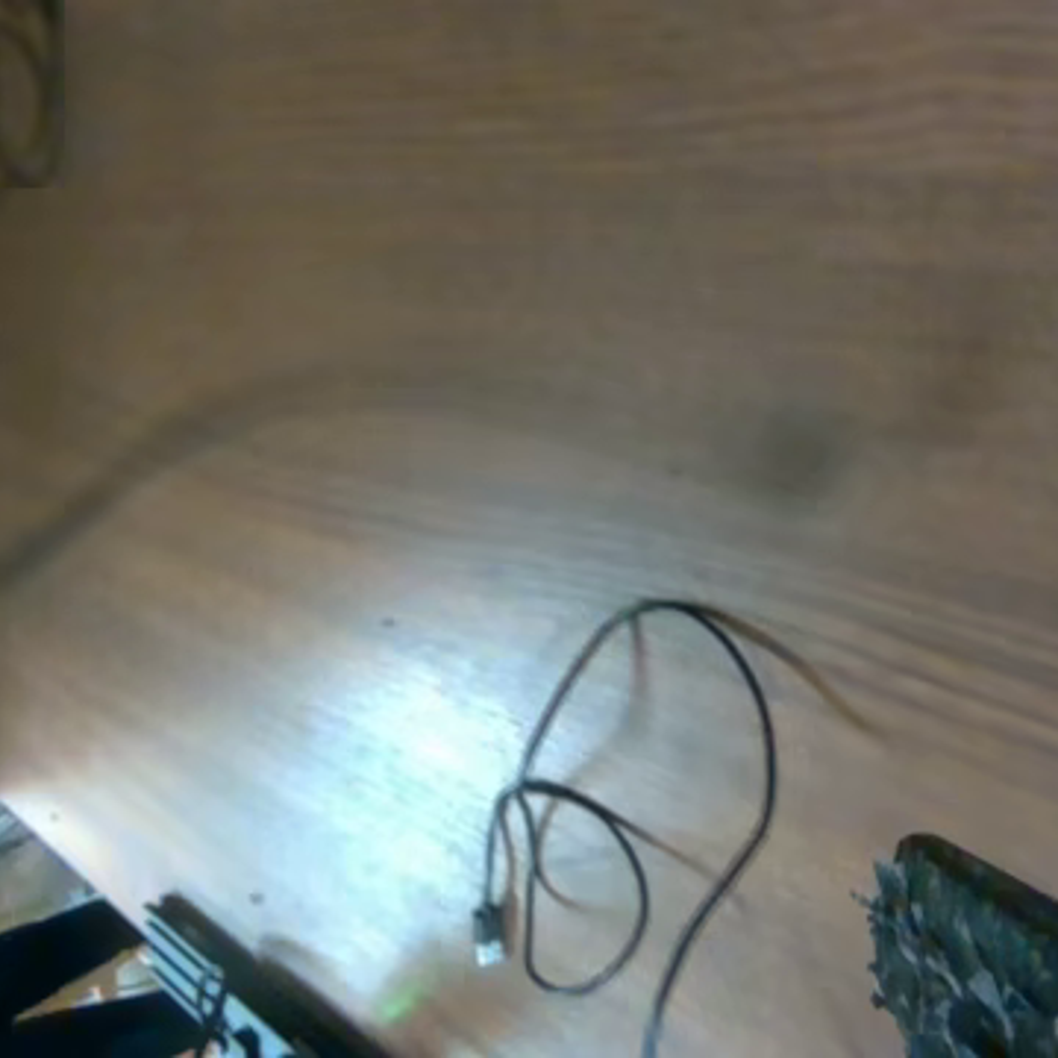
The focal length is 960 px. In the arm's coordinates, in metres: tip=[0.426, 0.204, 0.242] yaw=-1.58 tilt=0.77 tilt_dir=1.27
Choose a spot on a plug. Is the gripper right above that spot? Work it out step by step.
Plug: pixel (489, 915)
Where the gripper would land: (1027, 508)
Error right in the image ~ -0.201 m
Error up in the image ~ -0.232 m
Image right, in the arm's axes = (cos(yaw), sin(yaw)) = (cos(-1.58), sin(-1.58)) = (-0.009, -1.000)
Image up, in the arm's axes = (-sin(yaw), cos(yaw)) = (1.000, -0.009)
Move = error right * image right + error up * image up = -0.201 * (-0.009, -1.000) + (-0.232) * (1.000, -0.009) = (-0.230, 0.203) m
New position = tip + move = (0.426, 0.204) + (-0.230, 0.203) = (0.196, 0.407) m
Distance to move = sqrt((-0.230)**2 + 0.203**2) = 0.307 m
Lined up (within 0.02 m)? 0.307 >= 0.02, so no
